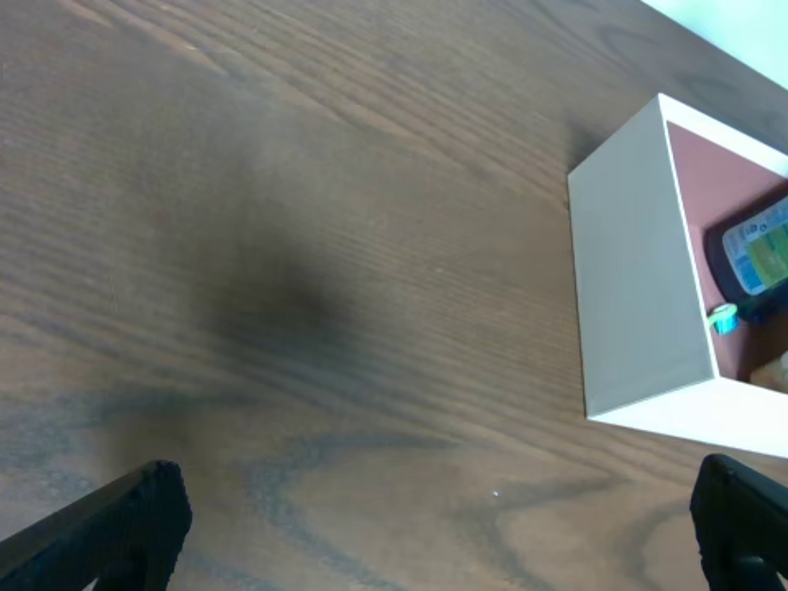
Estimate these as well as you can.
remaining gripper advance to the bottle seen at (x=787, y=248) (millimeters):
280
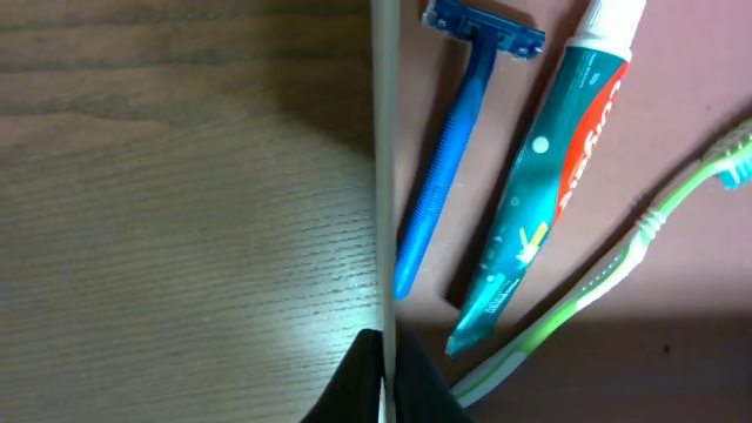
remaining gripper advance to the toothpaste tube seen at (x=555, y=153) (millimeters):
63
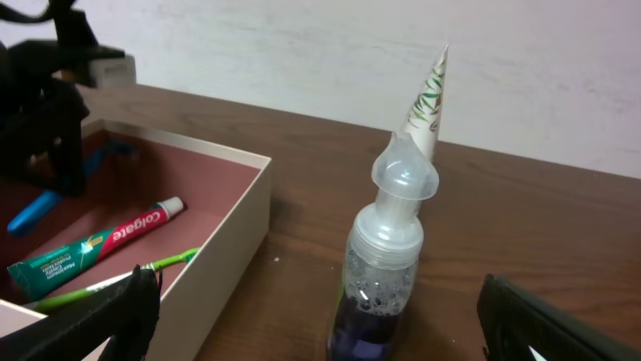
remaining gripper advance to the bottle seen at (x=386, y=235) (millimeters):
71
